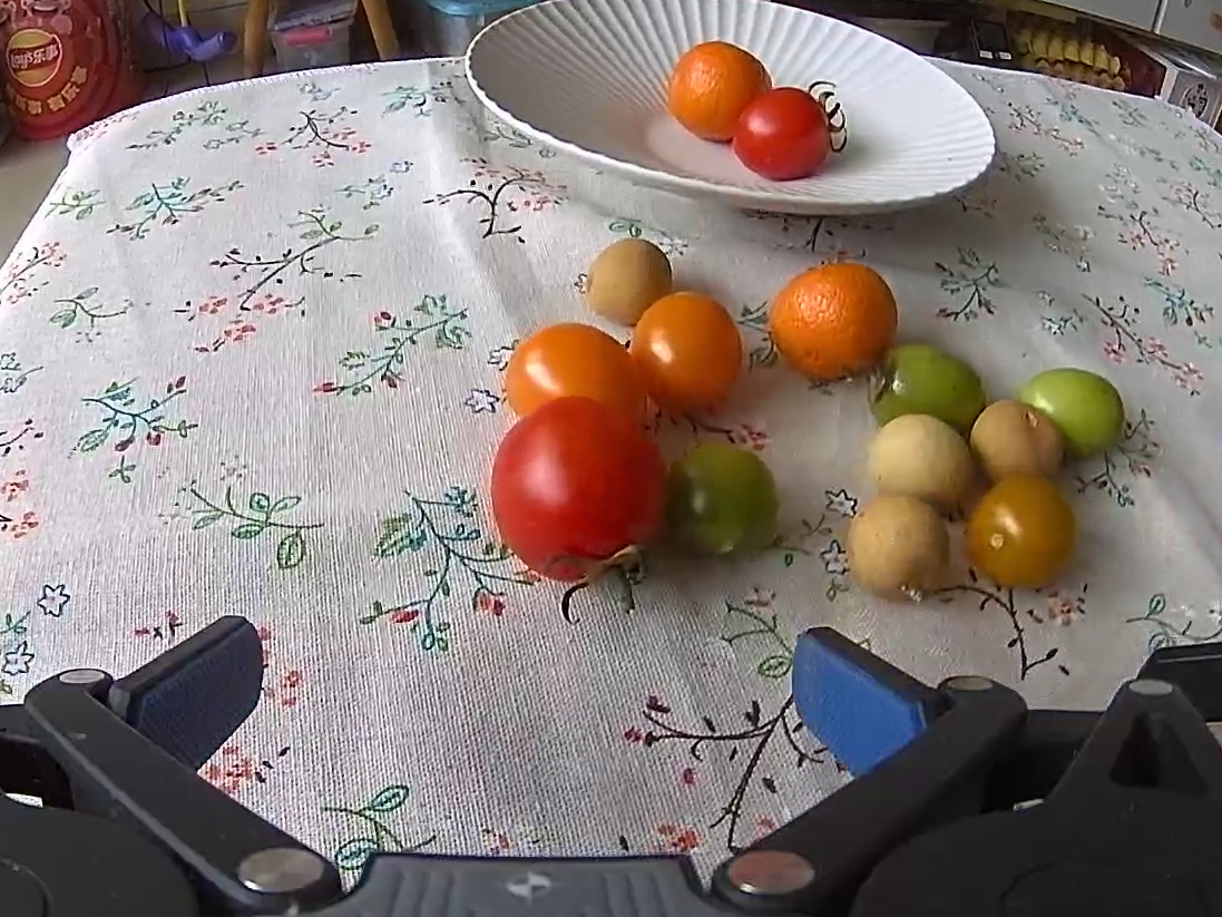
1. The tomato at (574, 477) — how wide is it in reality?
37 millimeters
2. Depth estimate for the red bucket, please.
971 millimeters
